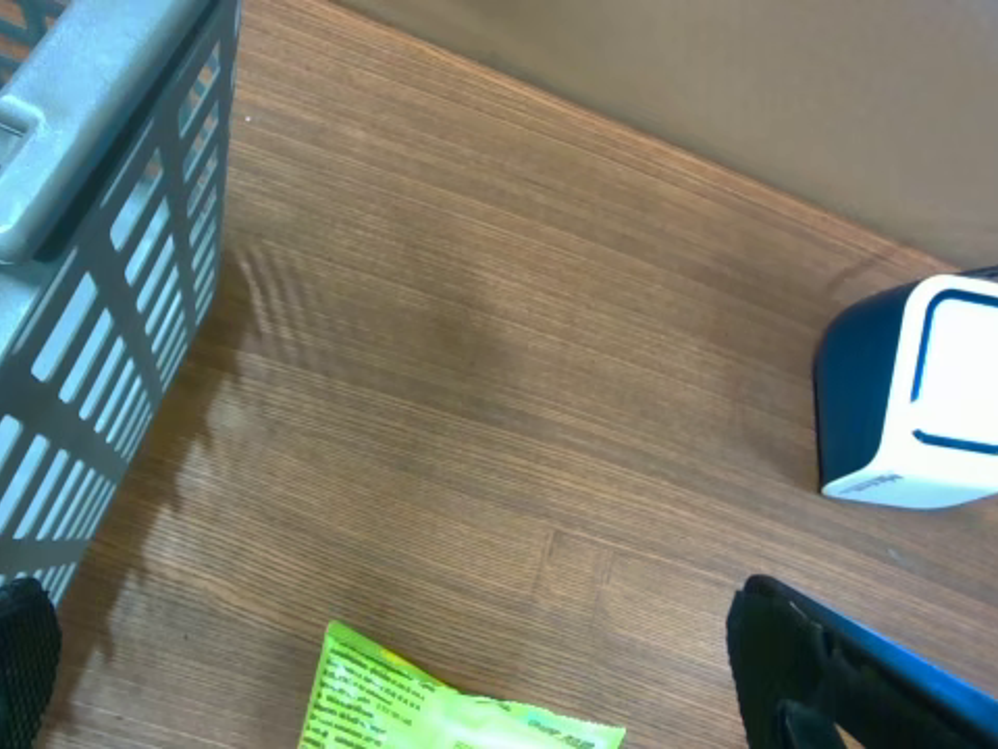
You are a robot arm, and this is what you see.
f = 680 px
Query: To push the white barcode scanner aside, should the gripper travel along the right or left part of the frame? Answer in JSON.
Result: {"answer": "right"}
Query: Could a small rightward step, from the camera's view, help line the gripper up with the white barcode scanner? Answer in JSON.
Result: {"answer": "yes"}
